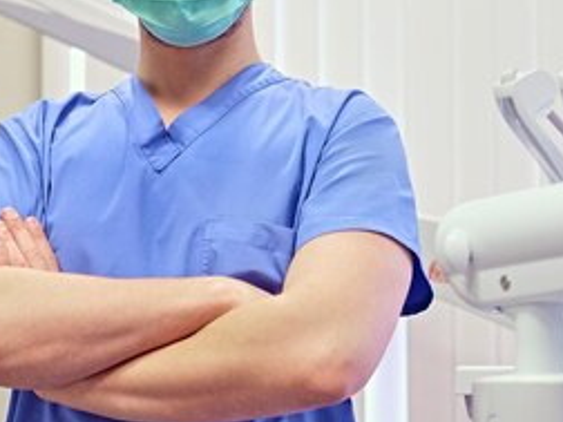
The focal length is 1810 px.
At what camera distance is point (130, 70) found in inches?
120

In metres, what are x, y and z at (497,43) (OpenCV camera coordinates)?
(0.38, -0.30, 3.19)

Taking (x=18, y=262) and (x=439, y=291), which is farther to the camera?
(x=439, y=291)

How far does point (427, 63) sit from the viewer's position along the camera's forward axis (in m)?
3.22

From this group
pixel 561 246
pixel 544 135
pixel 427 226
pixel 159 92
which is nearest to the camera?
pixel 561 246

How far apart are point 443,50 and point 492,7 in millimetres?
114

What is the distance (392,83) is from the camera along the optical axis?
323 centimetres

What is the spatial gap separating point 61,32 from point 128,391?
1.60 metres

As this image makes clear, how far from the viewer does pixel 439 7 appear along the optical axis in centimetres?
321

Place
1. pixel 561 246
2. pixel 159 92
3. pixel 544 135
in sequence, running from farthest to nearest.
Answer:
pixel 159 92 → pixel 544 135 → pixel 561 246

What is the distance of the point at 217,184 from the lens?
4.90ft

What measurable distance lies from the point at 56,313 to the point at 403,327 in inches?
70.5

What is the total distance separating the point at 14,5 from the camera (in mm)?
2922

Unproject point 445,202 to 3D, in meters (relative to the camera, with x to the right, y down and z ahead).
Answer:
(0.29, -0.02, 3.20)

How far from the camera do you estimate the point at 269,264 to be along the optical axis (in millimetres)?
1480

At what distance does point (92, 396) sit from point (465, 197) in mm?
1849

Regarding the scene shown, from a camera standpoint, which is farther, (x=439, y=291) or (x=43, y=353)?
(x=439, y=291)

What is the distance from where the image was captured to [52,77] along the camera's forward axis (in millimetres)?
3395

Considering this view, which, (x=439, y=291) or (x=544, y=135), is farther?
(x=439, y=291)

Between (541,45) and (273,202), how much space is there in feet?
5.77

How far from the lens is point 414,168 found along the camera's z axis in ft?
10.5

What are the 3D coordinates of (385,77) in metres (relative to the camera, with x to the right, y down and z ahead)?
(0.19, -0.24, 3.24)

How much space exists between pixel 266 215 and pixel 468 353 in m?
1.72
